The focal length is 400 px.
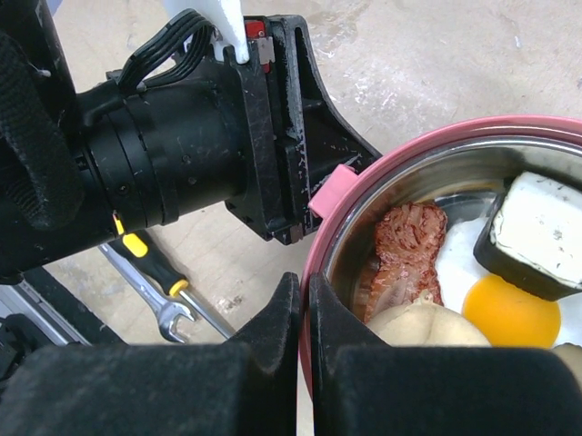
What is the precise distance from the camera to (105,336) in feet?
1.200

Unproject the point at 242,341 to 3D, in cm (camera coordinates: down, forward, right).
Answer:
(2.7, 8.8, -1.1)

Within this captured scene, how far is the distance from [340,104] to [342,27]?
0.219ft

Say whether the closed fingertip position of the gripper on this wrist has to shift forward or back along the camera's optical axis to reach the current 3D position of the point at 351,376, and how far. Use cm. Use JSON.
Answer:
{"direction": "back", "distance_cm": 11.4}

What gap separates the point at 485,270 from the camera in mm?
167

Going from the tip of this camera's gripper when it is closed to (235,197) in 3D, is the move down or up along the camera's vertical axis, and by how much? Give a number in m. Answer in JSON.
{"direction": "up", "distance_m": 0.038}

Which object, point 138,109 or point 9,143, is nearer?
point 9,143

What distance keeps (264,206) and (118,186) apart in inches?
2.27

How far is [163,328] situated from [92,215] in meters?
0.218

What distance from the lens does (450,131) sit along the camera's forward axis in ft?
0.450

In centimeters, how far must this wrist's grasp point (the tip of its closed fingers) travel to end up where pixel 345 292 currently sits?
2.1

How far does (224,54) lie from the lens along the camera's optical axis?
146 millimetres

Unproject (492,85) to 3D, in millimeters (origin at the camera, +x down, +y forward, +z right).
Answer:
(-98, 284, 149)

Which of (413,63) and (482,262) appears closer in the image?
(482,262)

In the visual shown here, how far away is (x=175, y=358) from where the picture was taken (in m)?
0.034

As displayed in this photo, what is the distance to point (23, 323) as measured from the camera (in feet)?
1.271

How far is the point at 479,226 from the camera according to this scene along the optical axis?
0.551 feet

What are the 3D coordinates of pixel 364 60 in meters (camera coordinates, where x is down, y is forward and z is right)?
(-0.127, 0.317, 0.059)

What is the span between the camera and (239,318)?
1.070 ft

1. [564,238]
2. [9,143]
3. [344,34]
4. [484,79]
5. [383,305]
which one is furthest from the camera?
[344,34]

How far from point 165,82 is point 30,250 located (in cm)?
8.1

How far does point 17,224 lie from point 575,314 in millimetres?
213

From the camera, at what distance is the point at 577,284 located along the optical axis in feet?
0.452

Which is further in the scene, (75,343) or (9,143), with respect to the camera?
(75,343)

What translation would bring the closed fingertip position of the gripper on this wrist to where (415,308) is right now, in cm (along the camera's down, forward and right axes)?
(0.5, -0.4, 4.0)

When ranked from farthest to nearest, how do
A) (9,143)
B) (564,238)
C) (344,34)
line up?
(344,34) > (564,238) > (9,143)

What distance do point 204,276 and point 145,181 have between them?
20.2 cm
